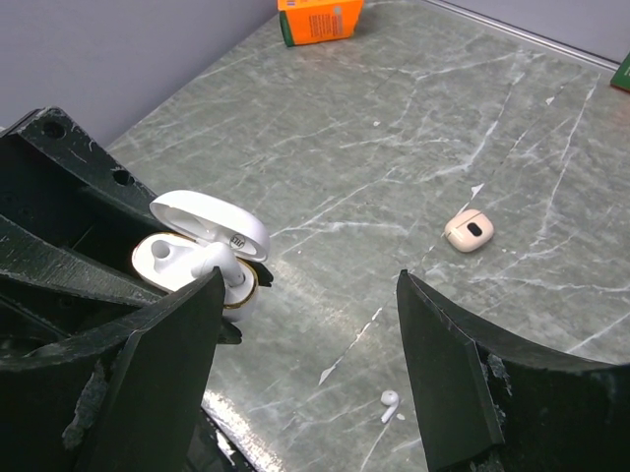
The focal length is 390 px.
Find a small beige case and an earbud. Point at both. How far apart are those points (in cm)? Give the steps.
Small beige case: pixel (469, 230), depth ≈ 45.2 cm
Earbud: pixel (390, 398), depth ≈ 39.1 cm
Difference across the image ≈ 20.0 cm
Depth difference = 45.2 - 39.1 = 6.1 cm
Straight-line distance = sqrt(difference across the image^2 + depth difference^2) = sqrt(20.0^2 + 6.1^2) = 20.9 cm
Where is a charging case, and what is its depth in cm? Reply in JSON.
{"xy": [202, 220], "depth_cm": 15.6}
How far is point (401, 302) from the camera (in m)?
0.142
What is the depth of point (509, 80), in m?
0.587
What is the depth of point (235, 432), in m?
0.404
